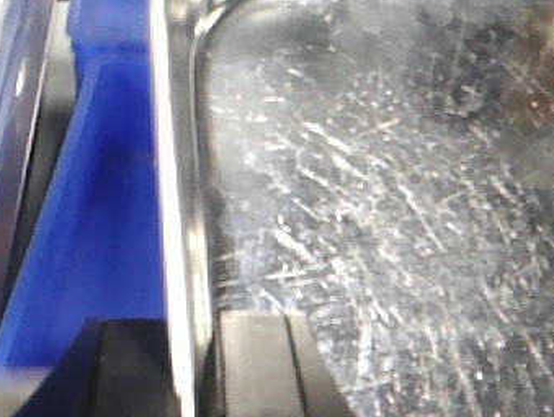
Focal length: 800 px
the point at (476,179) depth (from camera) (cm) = 18.9
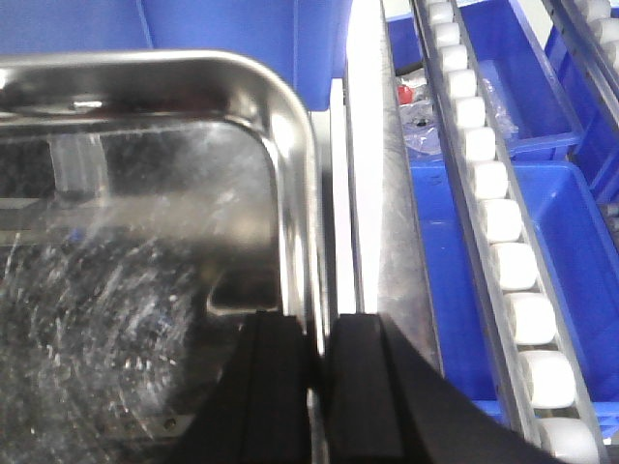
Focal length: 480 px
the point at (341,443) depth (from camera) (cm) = 7.6
